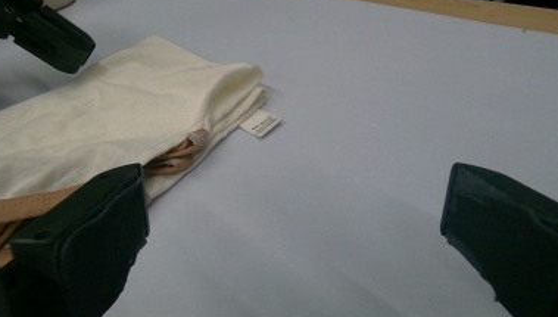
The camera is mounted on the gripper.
Operator: Tell me: pixel x=265, y=254 or pixel x=112, y=238, which is nearer the camera?
Robot: Pixel x=112, y=238 is the nearer one.
Operator: Camera distance of pixel x=454, y=30?
Robot: I'd estimate 10.1 inches.
Operator: Depth to pixel x=312, y=192, please.
Robot: The camera is 6.1 inches from pixel x=312, y=192.
Operator: Please tell me whether pixel x=277, y=44 or pixel x=337, y=208 is farther from the camera.
Robot: My answer is pixel x=277, y=44.
Operator: Need depth of pixel x=112, y=129 from the camera.
Robot: Estimated at 7.8 inches.
Operator: Pixel x=337, y=208 is how far from pixel x=454, y=30?
Robot: It comes to 7.9 inches.
